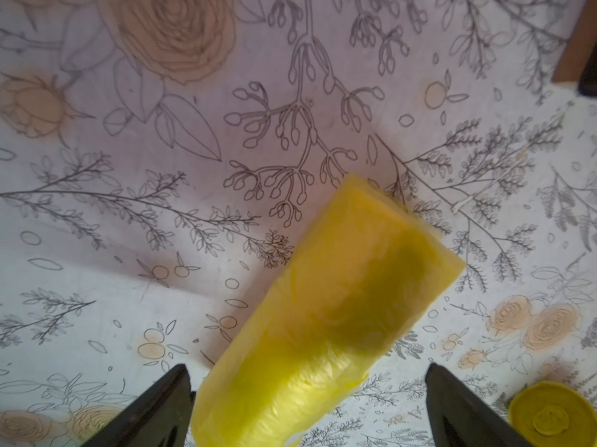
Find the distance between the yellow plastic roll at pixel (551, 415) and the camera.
17.5 cm
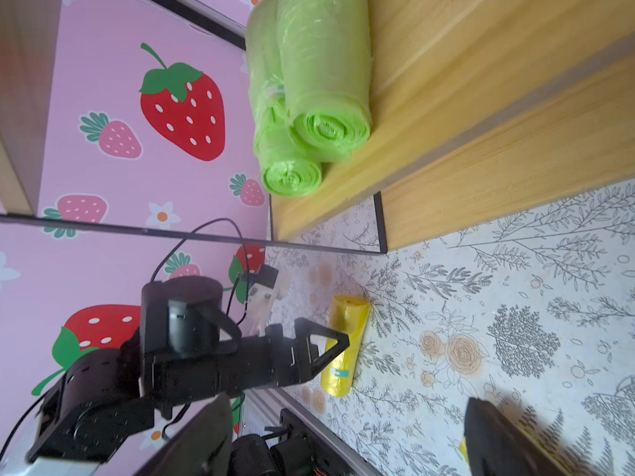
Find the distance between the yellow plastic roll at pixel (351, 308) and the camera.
40.2 cm
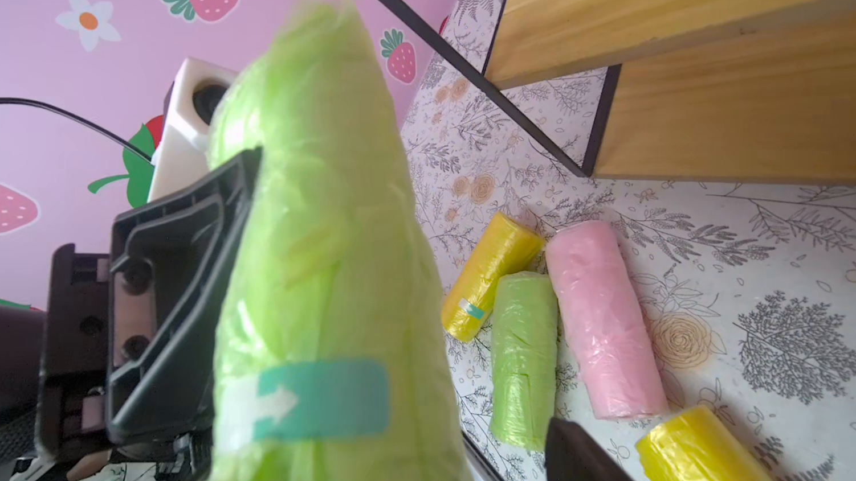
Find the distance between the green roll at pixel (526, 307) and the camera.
34.2 cm
